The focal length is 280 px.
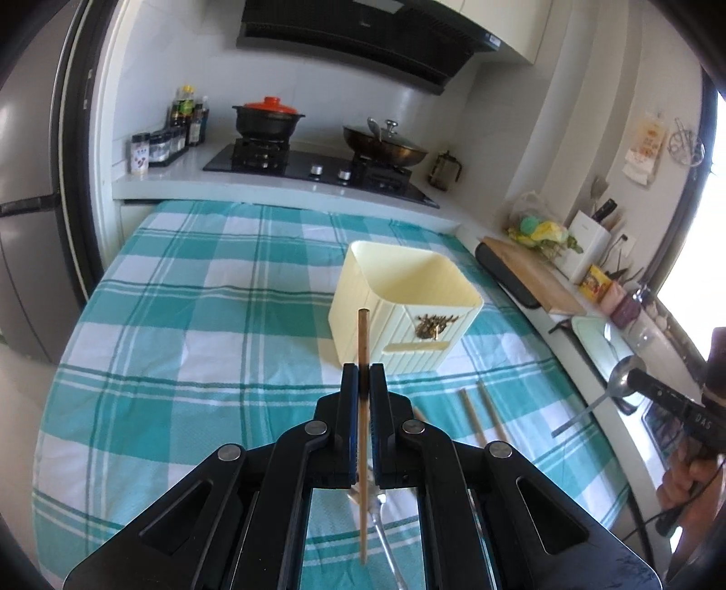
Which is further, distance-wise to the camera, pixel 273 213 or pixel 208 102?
pixel 208 102

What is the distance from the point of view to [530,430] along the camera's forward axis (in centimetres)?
34.1

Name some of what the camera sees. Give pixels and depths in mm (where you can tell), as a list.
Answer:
- teal checked tablecloth [204, 327]: 327 mm
- cream utensil holder [404, 313]: 286 mm
- spoon [624, 370]
- wooden chopstick [363, 345]: 143 mm

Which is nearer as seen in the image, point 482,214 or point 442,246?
point 442,246

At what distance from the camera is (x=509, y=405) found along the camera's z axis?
1.223 ft

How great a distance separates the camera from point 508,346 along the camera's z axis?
487 millimetres

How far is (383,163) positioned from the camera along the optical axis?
0.887 metres

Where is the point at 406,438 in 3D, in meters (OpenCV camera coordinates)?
(0.013, 0.041, 0.075)

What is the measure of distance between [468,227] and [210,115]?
1098mm

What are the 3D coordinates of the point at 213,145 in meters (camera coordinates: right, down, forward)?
(-0.578, -0.607, 0.864)

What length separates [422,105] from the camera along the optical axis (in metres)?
1.046

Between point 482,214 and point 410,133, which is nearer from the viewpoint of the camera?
point 482,214

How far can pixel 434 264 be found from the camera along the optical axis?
406 mm

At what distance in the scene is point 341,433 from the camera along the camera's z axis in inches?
3.07

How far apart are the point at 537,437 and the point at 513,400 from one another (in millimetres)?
78

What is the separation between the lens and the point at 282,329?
1.212ft

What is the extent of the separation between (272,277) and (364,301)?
218 mm
